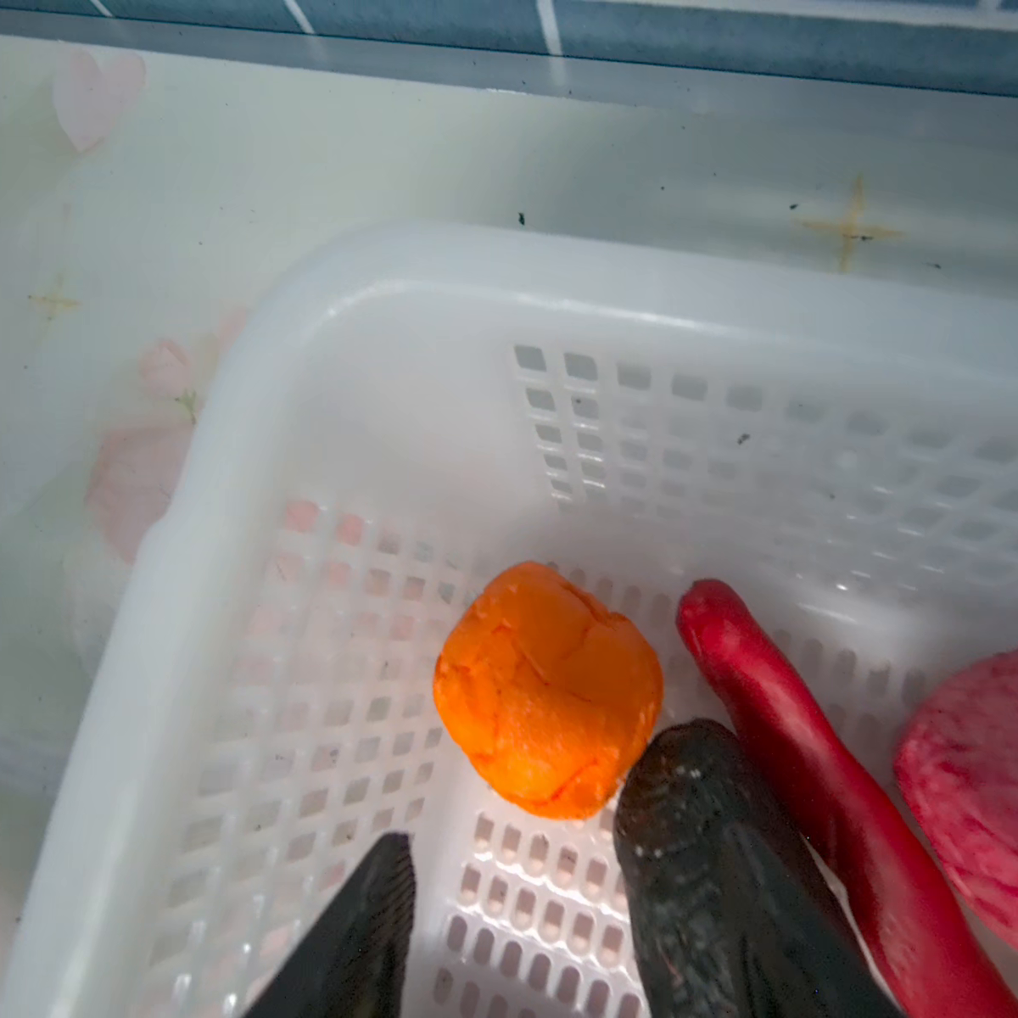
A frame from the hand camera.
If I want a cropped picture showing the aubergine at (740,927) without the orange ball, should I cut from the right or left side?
left

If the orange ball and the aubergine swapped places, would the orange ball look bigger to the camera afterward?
yes

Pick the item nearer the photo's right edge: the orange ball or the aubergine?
the aubergine

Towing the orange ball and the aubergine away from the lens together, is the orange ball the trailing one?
no

